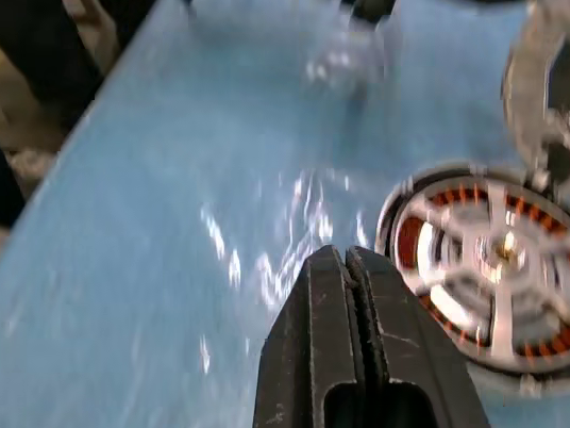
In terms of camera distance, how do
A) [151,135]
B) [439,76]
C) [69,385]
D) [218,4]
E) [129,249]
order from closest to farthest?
[69,385] < [129,249] < [151,135] < [439,76] < [218,4]

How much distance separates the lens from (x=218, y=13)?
12.44 inches

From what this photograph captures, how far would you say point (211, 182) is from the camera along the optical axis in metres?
0.219

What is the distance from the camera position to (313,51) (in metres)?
0.290

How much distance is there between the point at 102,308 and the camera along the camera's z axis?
0.578 feet

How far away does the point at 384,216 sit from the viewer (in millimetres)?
172

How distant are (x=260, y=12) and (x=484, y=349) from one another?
28.1 cm

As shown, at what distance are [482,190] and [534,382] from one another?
7.8cm

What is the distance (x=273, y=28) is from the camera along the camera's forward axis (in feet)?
1.007

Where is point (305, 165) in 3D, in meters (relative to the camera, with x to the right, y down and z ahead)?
(0.011, -0.026, 0.227)

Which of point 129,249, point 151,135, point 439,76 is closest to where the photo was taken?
point 129,249

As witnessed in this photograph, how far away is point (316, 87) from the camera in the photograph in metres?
0.268

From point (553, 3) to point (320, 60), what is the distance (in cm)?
15.5

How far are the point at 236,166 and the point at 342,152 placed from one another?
0.059m

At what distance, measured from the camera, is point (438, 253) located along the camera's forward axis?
0.164 m

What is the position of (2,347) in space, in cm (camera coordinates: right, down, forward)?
(-11.2, 5.3, 16.5)

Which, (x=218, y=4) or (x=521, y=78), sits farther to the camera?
(x=218, y=4)

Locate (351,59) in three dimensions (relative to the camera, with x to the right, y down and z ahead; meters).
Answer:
(0.046, -0.106, 0.287)

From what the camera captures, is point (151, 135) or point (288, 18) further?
point (288, 18)

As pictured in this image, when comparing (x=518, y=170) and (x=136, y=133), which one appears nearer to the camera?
(x=518, y=170)

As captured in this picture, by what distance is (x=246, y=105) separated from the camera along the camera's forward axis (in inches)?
10.07

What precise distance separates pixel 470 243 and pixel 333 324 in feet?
0.394

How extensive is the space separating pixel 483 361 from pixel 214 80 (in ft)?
0.719
